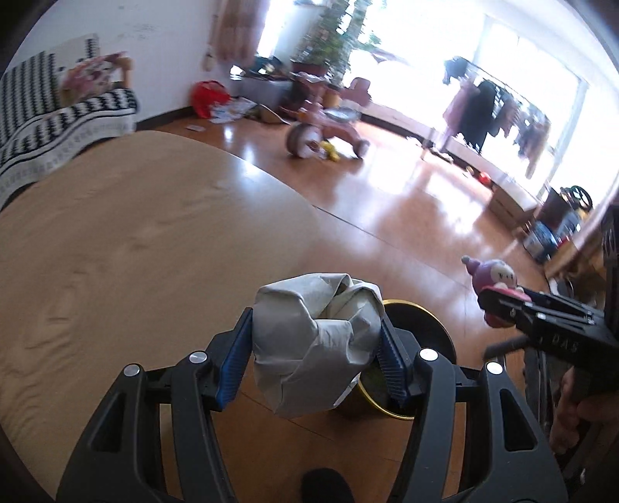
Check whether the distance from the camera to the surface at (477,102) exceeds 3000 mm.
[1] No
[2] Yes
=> 1
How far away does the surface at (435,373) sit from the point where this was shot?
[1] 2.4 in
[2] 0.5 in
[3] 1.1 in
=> 1
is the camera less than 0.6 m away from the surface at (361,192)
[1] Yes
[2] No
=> 2
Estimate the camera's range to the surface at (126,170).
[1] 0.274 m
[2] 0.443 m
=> 1
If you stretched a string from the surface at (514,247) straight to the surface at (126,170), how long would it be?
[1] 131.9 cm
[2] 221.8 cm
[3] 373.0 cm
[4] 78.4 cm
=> 2
